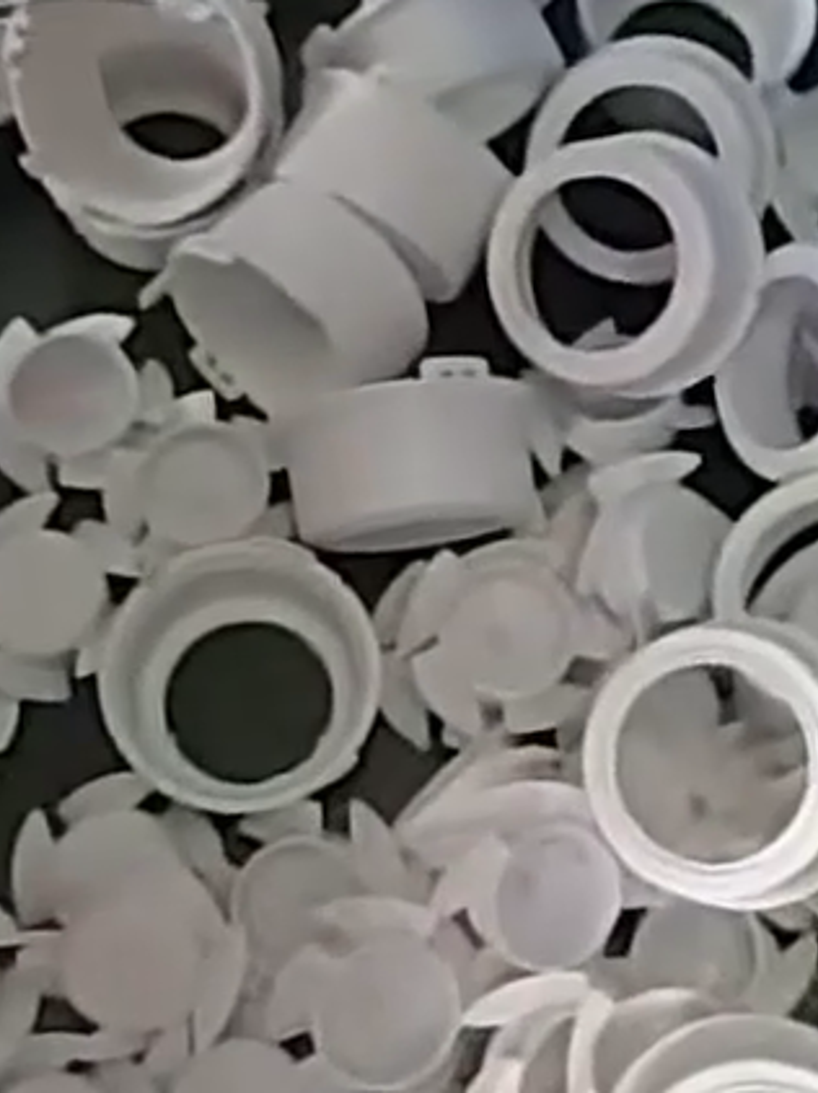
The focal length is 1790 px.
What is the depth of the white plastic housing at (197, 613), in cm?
36.8
